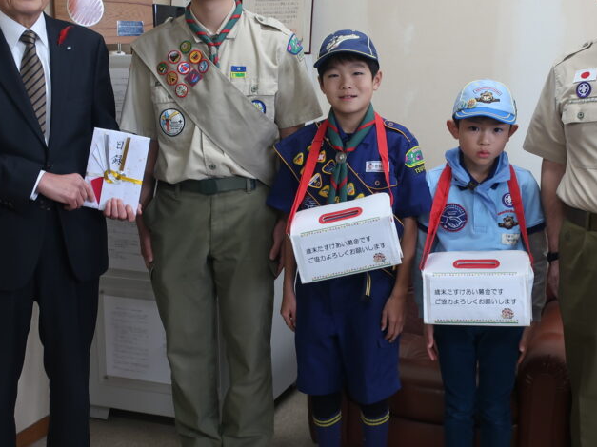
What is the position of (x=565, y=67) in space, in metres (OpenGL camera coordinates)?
(0.69, 0.41, -1.85)

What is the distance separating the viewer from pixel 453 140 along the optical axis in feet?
9.77

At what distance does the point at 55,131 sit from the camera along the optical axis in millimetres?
1939

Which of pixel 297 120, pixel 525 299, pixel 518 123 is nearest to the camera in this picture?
pixel 525 299

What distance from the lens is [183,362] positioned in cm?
222

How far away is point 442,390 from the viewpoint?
7.32ft

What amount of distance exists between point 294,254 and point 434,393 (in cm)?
70

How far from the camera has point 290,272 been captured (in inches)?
82.7

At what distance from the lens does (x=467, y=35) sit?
285 centimetres

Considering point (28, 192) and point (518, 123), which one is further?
point (518, 123)

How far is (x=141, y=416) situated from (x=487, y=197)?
65.6 inches

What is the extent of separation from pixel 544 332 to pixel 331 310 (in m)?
0.75

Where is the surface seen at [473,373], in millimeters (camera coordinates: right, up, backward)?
(490, -417, -2036)

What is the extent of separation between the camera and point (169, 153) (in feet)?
6.88

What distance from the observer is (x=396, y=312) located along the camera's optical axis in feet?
6.51

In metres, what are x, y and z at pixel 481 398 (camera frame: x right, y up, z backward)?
(0.51, -0.49, -2.05)

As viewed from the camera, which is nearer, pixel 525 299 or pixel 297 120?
pixel 525 299

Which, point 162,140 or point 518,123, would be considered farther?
point 518,123

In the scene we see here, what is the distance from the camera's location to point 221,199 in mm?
2082

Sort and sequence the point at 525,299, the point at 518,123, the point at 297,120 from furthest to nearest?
1. the point at 518,123
2. the point at 297,120
3. the point at 525,299

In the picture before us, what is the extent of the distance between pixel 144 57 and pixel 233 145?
38 cm

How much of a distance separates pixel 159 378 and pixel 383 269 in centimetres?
111

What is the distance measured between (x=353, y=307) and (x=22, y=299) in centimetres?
89
